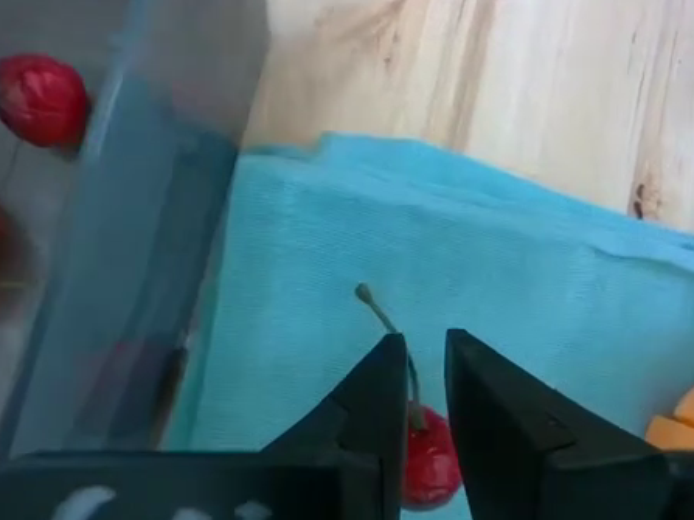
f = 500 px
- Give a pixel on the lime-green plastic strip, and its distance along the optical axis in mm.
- no lime-green plastic strip in view
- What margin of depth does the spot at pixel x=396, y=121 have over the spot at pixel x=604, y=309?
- 20 mm
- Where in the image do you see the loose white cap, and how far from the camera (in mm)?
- not in this picture
